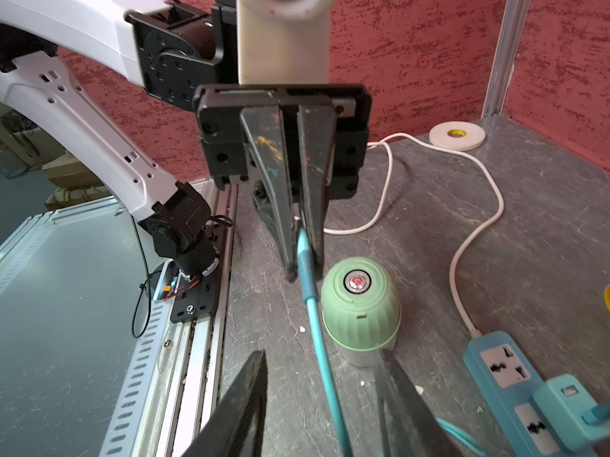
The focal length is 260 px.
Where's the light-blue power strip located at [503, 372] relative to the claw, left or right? right
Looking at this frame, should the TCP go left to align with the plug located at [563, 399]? no
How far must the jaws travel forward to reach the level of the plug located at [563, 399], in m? 0.068 m
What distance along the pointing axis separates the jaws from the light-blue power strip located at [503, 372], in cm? 11.4 cm
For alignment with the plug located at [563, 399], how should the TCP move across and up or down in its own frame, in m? right by 0.193 m and down by 0.130 m
